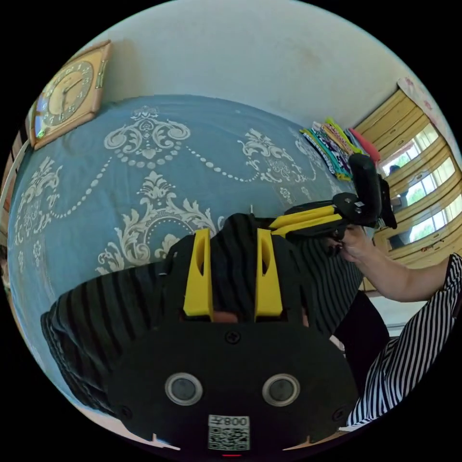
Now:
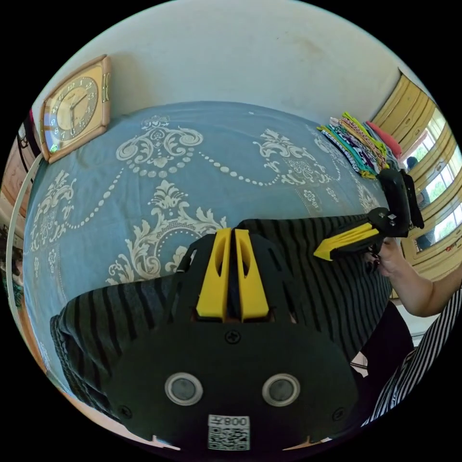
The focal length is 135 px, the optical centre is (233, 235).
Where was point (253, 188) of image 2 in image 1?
[235, 184]
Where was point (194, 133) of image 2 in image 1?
[182, 127]
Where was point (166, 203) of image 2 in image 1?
[154, 193]
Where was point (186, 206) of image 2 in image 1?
[173, 197]
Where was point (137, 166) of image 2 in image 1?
[126, 156]
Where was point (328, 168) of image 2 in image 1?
[305, 169]
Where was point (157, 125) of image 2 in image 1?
[146, 116]
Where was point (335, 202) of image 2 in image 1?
[308, 200]
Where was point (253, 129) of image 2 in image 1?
[238, 128]
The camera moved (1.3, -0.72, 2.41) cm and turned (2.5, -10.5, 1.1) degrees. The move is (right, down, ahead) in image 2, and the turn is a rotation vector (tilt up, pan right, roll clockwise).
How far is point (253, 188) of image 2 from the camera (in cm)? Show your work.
In image 1: (235, 184)
Lens distortion: small
With the camera's turn undone = (235, 184) rotated by (-2.5, 10.5, -1.1) degrees = (259, 189)
Shift in x = 259 - 253 = 6 px, too small to triangulate
Depth: about 24.5 cm
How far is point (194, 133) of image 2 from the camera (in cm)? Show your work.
In image 1: (182, 127)
Lens distortion: too large to triangulate
Depth: about 27.5 cm
